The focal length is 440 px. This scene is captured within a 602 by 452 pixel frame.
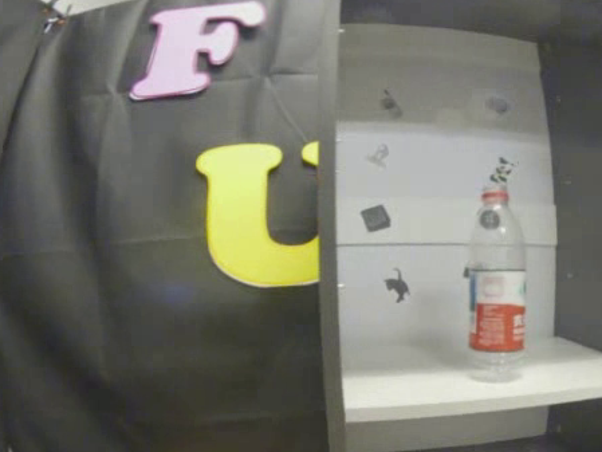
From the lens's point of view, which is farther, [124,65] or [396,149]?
[124,65]

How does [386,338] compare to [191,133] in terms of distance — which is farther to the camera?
[191,133]

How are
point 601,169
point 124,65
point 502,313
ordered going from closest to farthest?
point 502,313 < point 601,169 < point 124,65

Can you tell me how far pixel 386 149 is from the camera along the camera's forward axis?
0.68 metres

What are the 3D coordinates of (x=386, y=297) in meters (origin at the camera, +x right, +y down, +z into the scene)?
(0.132, 0.124, 0.644)

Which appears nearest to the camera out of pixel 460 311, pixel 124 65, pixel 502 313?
pixel 502 313

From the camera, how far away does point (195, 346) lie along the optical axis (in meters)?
0.79

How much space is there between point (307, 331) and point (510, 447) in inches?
17.23

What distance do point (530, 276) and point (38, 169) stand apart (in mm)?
1065

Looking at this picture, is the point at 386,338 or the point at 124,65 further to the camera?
the point at 124,65

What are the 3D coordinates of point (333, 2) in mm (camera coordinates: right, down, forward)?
(17, -263, 384)

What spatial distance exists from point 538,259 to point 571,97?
322 millimetres

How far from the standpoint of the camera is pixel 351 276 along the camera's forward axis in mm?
653

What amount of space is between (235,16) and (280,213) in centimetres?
64.8

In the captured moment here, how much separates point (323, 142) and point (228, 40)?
0.79 metres

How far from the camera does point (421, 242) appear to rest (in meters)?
0.65

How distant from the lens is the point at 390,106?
0.70 m

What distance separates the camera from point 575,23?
53.3 centimetres

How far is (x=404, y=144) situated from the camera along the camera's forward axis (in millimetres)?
683

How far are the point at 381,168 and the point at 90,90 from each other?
2.524 ft

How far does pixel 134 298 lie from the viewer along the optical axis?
31.95 inches

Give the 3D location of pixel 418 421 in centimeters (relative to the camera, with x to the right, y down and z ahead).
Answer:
(18.2, 35.1, 59.4)

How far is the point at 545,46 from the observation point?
0.65m
